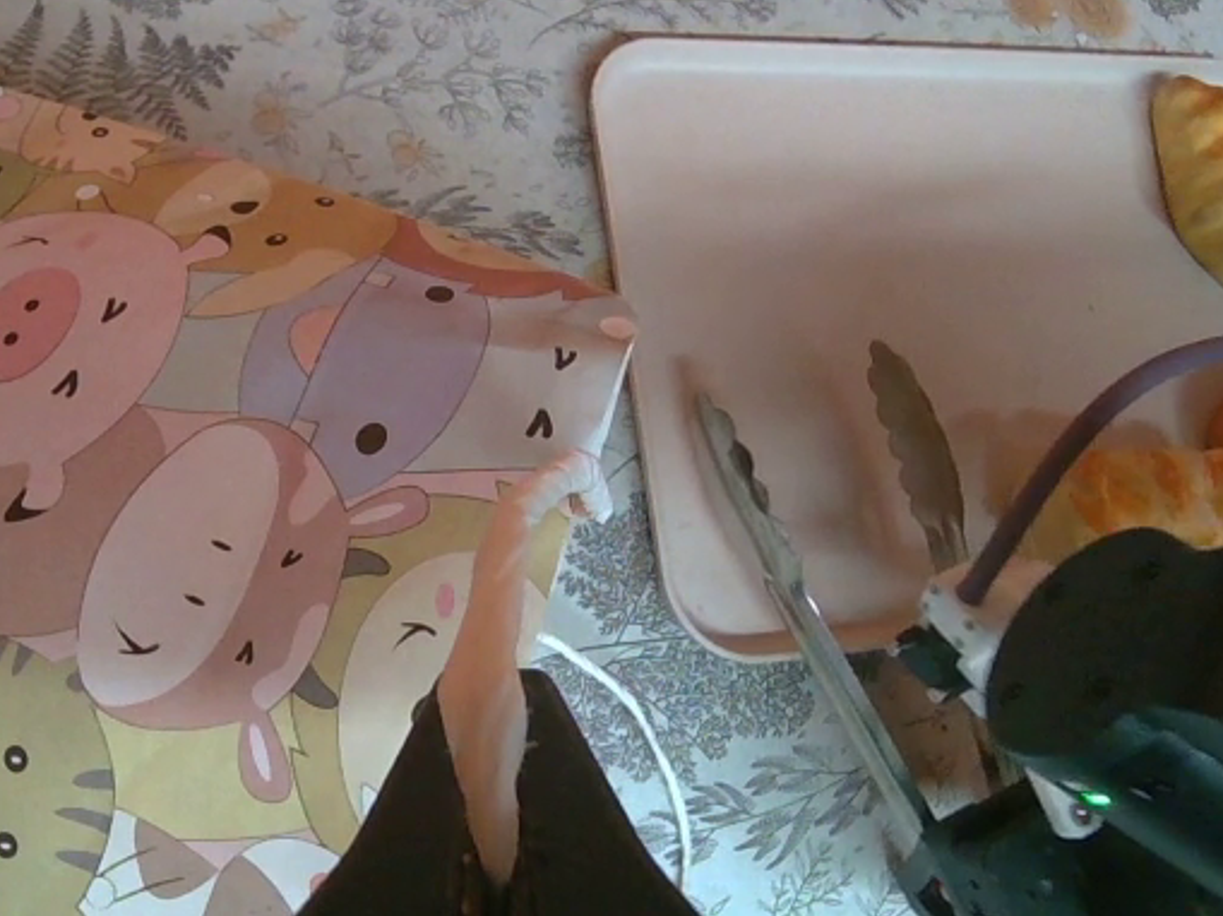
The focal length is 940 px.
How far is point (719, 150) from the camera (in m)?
0.421
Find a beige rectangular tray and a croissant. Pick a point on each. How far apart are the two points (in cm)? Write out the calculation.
Beige rectangular tray: at (818, 198), depth: about 42.3 cm
Croissant: at (1197, 116), depth: about 44.7 cm
Difference across the image: about 19.8 cm
Depth difference = 44.7 - 42.3 = 2.4 cm
Total distance = sqrt(difference across the image^2 + depth difference^2) = sqrt(19.8^2 + 2.4^2) = 19.9 cm
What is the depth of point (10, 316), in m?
0.231
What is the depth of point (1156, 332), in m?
0.437
